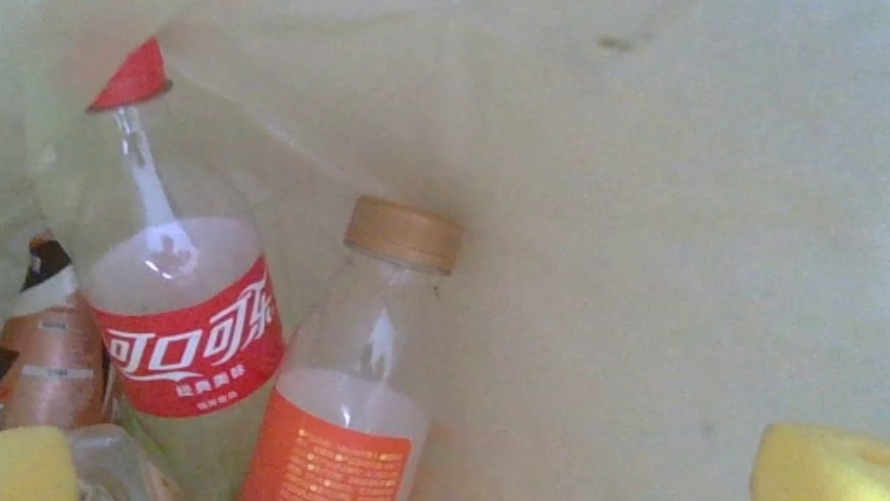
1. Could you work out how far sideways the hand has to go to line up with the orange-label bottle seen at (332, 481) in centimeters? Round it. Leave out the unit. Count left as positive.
2
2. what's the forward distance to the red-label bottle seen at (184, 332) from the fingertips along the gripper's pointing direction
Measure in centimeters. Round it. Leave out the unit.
11
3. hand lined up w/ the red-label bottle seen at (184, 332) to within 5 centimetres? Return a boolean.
False
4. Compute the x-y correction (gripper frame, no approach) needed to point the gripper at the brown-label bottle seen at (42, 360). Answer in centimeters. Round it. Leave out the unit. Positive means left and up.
(14, -10)
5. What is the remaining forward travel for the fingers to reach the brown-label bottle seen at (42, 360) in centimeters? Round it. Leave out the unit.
14
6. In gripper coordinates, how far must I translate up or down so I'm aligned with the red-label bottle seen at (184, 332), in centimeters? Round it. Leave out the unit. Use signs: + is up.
-6
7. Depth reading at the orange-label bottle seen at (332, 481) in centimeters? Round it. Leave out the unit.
21
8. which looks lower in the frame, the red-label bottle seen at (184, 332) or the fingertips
The fingertips
